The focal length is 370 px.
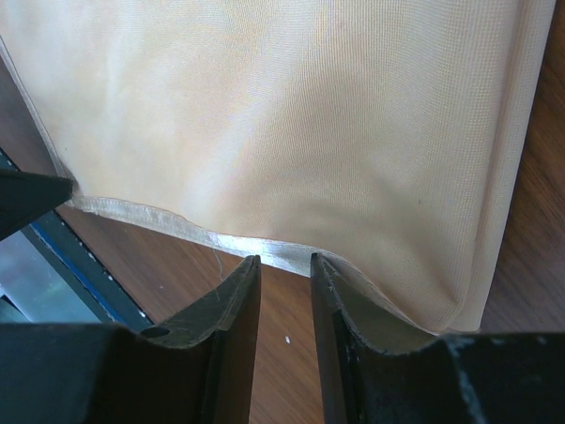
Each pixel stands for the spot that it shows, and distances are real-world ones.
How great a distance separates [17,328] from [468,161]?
0.096 m

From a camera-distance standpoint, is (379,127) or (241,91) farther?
(241,91)

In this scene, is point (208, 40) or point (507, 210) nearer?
point (507, 210)

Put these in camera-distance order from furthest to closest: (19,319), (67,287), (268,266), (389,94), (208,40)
(19,319) > (67,287) > (268,266) > (208,40) > (389,94)

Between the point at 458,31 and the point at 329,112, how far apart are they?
0.134 feet

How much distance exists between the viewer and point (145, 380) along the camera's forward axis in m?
0.041

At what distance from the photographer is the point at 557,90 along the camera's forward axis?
0.260 ft

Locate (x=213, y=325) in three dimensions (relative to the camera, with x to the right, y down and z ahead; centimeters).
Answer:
(-1.5, 2.4, 7.9)

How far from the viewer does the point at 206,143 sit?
152mm

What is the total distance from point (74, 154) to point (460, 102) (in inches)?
8.51

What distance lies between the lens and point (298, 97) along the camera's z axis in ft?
0.375

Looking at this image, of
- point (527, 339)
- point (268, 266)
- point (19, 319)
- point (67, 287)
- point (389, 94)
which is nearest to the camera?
point (527, 339)

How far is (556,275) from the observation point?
0.328ft

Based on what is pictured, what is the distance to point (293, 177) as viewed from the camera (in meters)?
0.134

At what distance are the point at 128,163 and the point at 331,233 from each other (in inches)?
4.78

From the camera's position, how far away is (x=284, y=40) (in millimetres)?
108

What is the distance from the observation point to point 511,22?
0.075 m

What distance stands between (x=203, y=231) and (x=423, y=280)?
0.110 meters

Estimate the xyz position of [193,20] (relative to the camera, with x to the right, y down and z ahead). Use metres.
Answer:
(-0.030, -0.064, 0.124)

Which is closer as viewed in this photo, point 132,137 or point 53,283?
point 132,137

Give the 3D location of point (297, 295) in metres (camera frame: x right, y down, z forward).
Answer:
(0.007, 0.040, 0.175)

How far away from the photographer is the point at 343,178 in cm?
12.2
